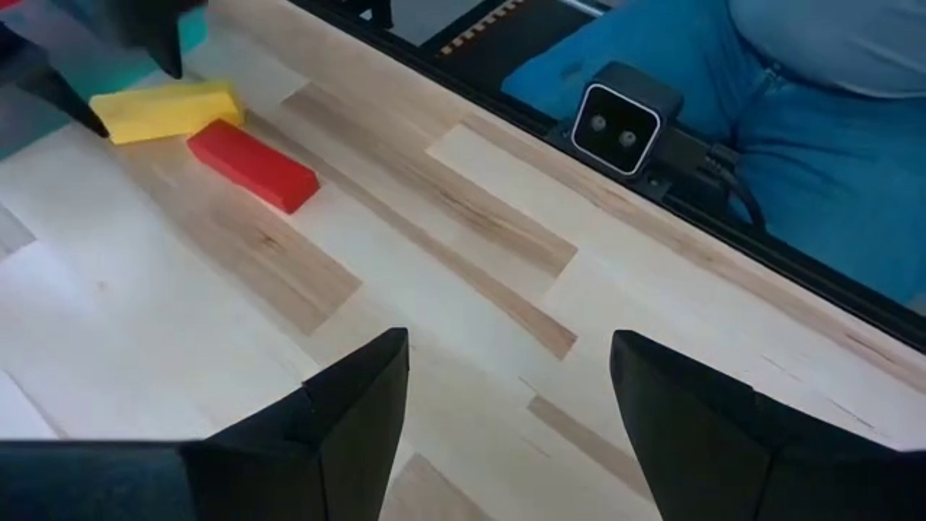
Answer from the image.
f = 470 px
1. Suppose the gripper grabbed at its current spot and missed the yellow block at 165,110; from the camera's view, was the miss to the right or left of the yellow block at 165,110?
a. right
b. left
a.
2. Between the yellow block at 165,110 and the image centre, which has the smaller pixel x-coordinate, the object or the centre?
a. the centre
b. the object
b.
